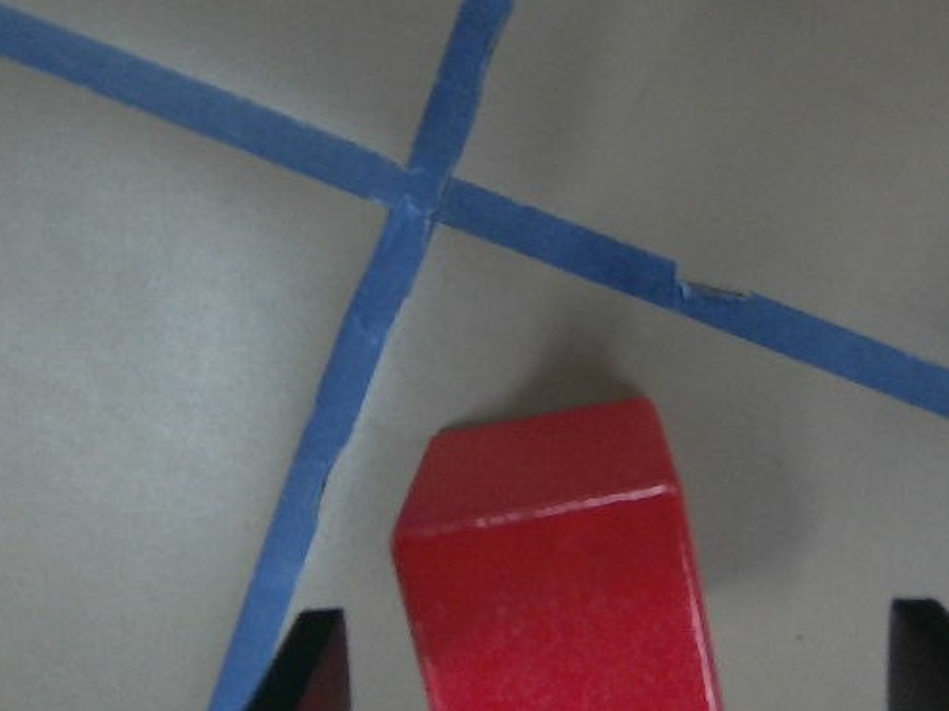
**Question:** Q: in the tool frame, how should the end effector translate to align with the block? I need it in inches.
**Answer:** 0.4 inches left, 0.4 inches up

